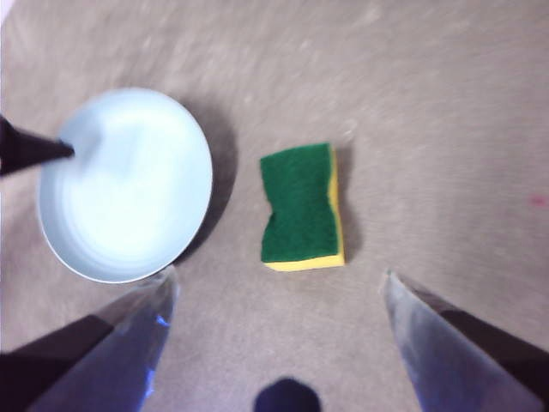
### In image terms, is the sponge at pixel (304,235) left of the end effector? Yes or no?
No.

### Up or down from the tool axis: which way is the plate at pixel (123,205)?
Down.

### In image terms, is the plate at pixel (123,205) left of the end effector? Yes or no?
Yes.

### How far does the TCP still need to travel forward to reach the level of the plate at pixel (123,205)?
11.6 in.

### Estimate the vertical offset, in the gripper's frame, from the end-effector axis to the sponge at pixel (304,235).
2.4 in down.

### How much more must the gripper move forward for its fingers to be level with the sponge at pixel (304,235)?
6.3 in.

